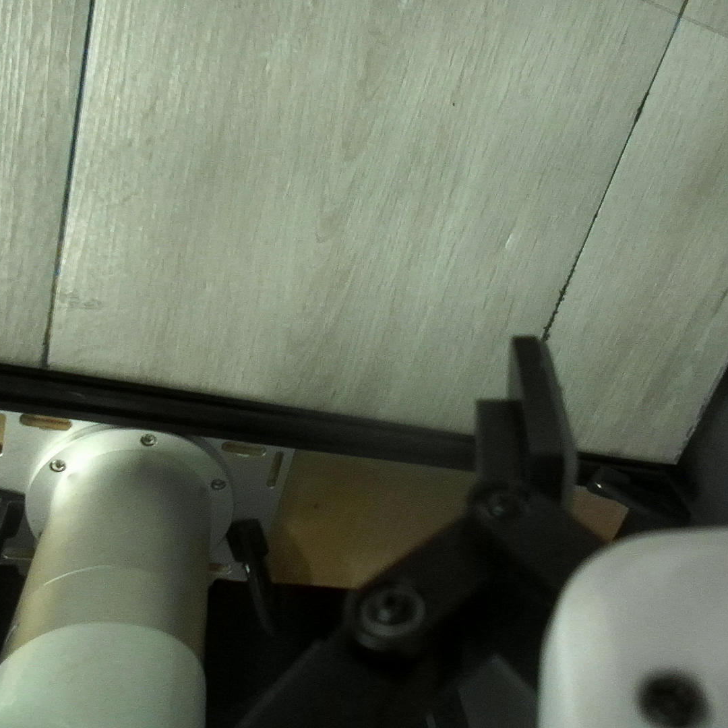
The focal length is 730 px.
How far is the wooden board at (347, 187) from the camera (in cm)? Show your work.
Real size ≈ 29.8 cm
Edges: (77, 152), (590, 220)
Size in pixels = √((590 − 77)² + (220 − 152)²) = 517 px
Distance = focal length × real size ÷ size in pixels = 730 × 29.8 ÷ 517 = 42.1 cm
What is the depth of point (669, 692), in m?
0.069
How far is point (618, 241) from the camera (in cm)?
48.1
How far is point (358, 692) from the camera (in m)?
0.090
